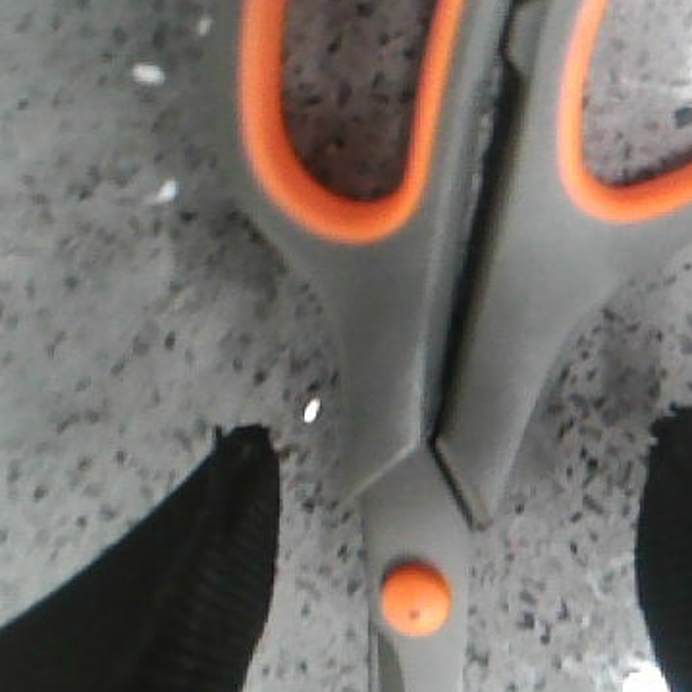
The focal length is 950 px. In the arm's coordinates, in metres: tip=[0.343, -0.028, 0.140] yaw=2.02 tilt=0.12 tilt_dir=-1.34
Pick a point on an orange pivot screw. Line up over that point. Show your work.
Orange pivot screw: pixel (413, 598)
Where the gripper would land: (473, 428)
Error right in the picture ≈ -0.007 m
Error up in the picture ≈ -0.026 m
Picture right, in the arm's axes = (cos(yaw), sin(yaw)) = (cos(2.02), sin(2.02)) = (-0.434, 0.901)
Picture up, in the arm's axes = (-sin(yaw), cos(yaw)) = (-0.901, -0.434)
Move = error right × picture right + error up × picture up = -0.007 × (-0.434, 0.901) + (-0.026) × (-0.901, -0.434) = (0.026, 0.005) m
Goal = tip + move = (0.343, -0.028) + (0.026, 0.005) = (0.369, -0.023) m
Length of the move = √(0.026² + 0.005²) = 0.026 m
Lined up to begin with (within 0.02 m)? 0.026 ≥ 0.02, so no
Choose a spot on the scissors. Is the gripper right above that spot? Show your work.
Scissors: pixel (480, 290)
Where the gripper would land: (473, 428)
Error right in the picture ≈ 0.000 m
Error up in the picture ≈ 0.021 m
Picture right, in the arm's axes = (cos(yaw), sin(yaw)) = (cos(2.02), sin(2.02)) = (-0.434, 0.901)
Picture up, in the arm's axes = (-sin(yaw), cos(yaw)) = (-0.901, -0.434)
Move = error right × picture right + error up × picture up = 0.000 × (-0.434, 0.901) + 0.021 × (-0.901, -0.434) = (-0.019, -0.009) m
Goal = tip + move = (0.343, -0.028) + (-0.019, -0.009) = (0.324, -0.037) m
Length of the move = √((-0.019)² + (-0.009)²) = 0.021 m
Lined up (within 0.02 m)? 0.021 ≥ 0.02, so no
